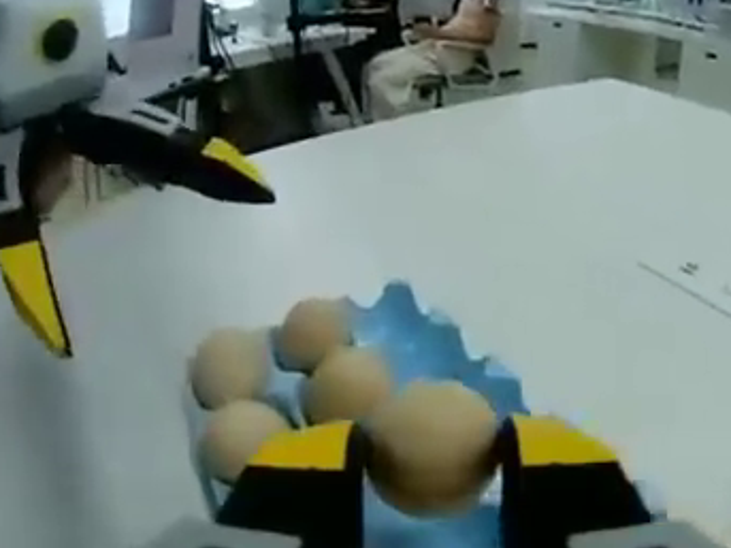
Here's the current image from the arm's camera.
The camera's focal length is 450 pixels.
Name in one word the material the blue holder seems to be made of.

plastic

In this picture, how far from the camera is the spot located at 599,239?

13.3 inches

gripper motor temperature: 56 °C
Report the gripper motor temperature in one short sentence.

The gripper motor temperature is 56 °C.

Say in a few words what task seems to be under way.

placing eggs in a tray

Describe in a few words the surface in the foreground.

a smooth white tabletop

